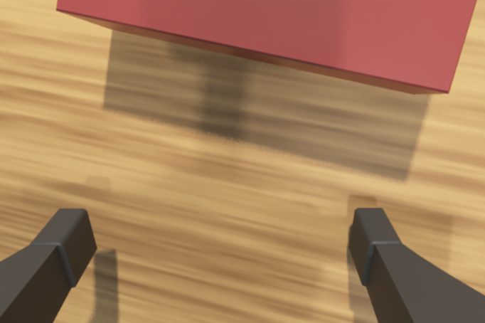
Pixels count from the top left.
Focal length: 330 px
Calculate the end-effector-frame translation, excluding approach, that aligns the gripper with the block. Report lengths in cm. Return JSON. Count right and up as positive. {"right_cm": 2.0, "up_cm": 7.0}
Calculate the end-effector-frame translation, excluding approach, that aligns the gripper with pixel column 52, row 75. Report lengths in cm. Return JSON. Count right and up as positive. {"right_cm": -6.6, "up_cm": 4.1}
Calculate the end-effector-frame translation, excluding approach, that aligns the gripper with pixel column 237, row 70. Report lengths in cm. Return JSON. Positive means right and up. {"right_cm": 0.5, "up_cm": 4.6}
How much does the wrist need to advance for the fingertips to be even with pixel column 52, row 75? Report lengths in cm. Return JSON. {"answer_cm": 3.8}
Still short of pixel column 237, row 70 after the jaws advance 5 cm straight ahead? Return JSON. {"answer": false}
